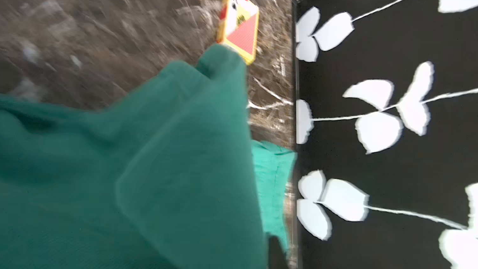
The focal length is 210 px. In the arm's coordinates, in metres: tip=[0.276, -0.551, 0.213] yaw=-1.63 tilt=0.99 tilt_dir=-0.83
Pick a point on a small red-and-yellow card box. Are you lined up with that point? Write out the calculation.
Small red-and-yellow card box: at (239, 24)
Spot straight below the gripper: (123, 199)
Gap right in the image ~ 0.135 m
Gap up in the image ~ 0.243 m
Image right, in the arm's axes = (cos(yaw), sin(yaw)) = (cos(-1.63), sin(-1.63)) = (-0.059, -0.998)
Image up, in the arm's axes = (-sin(yaw), cos(yaw)) = (0.998, -0.059)
Move = gap right * image right + gap up * image up = 0.135 * (-0.059, -0.998) + 0.243 * (0.998, -0.059) = (0.235, -0.149) m
Goal = tip + move = (0.276, -0.551) + (0.235, -0.149) = (0.511, -0.700) m
Length of the move = sqrt(0.235**2 + (-0.149)**2) = 0.278 m
Lined up (within 0.02 m)? 0.278 >= 0.02, so no
